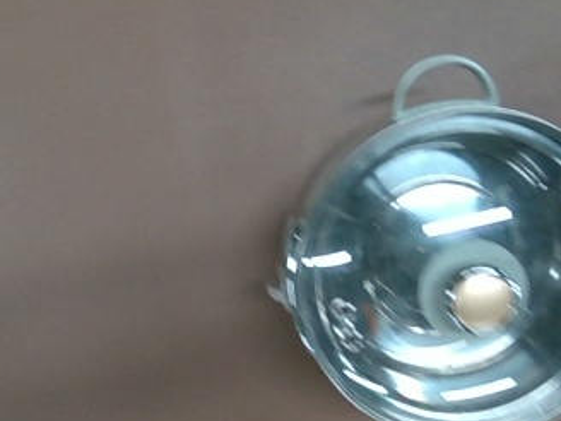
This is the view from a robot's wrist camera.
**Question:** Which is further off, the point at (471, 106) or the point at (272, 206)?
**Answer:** The point at (272, 206)

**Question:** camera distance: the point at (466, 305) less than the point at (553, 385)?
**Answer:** Yes

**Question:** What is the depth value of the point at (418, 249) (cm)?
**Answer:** 54.8 cm

